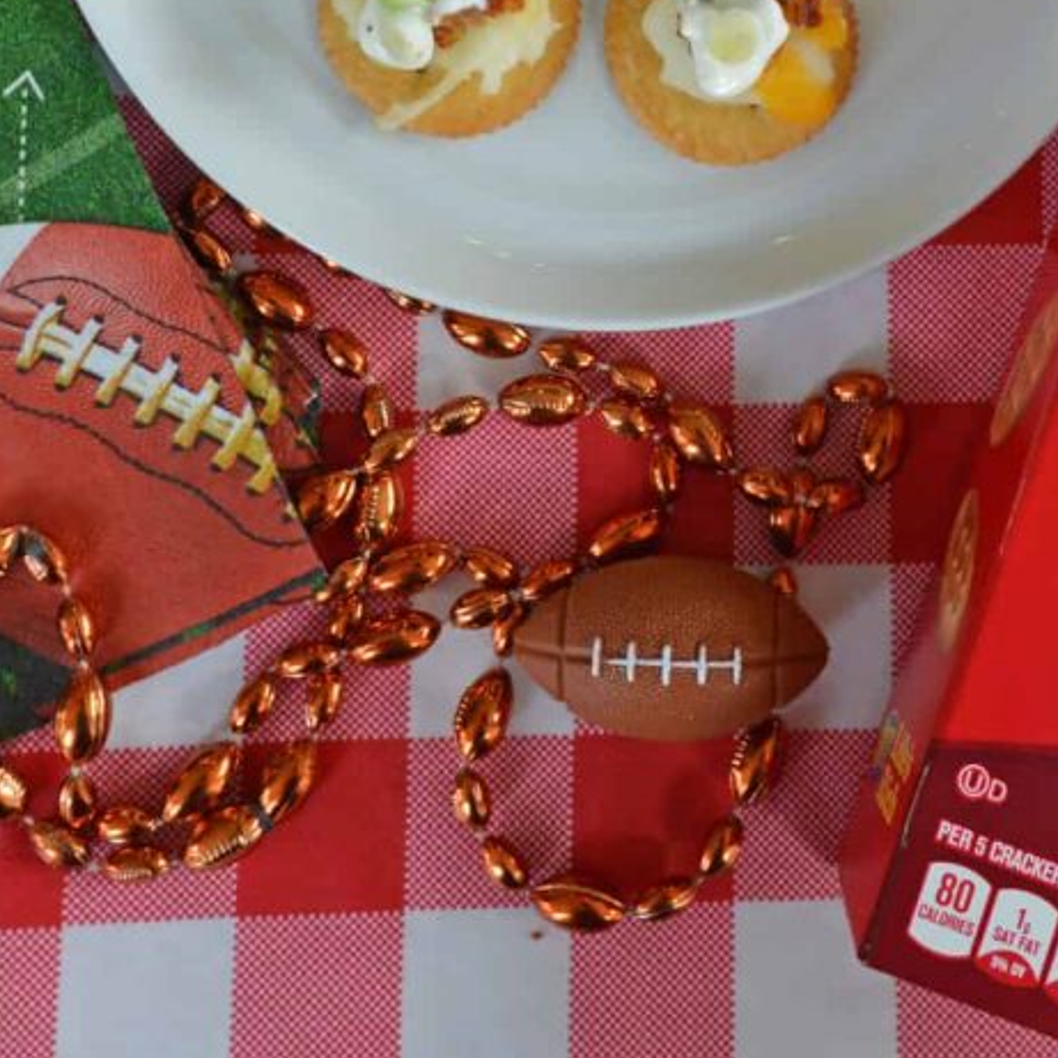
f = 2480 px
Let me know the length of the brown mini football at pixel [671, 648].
5.9 centimeters
